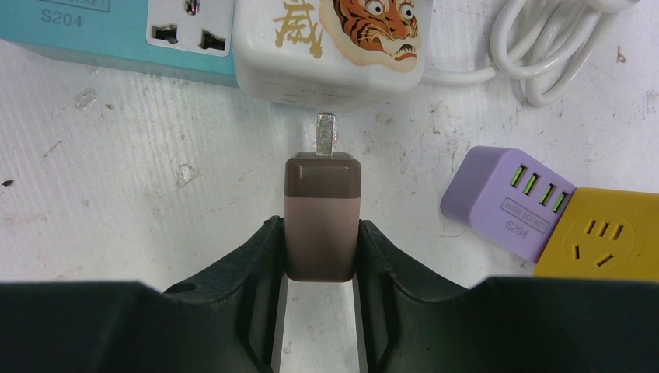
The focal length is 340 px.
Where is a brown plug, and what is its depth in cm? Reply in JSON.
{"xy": [323, 172], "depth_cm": 11.3}
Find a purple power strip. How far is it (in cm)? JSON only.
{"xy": [507, 197], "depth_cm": 17.7}
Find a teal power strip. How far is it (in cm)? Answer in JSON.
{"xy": [83, 31], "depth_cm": 13.4}
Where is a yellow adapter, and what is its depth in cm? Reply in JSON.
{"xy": [602, 246], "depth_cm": 15.5}
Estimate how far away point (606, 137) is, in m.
0.217
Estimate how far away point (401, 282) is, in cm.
7.9
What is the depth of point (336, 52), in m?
0.092
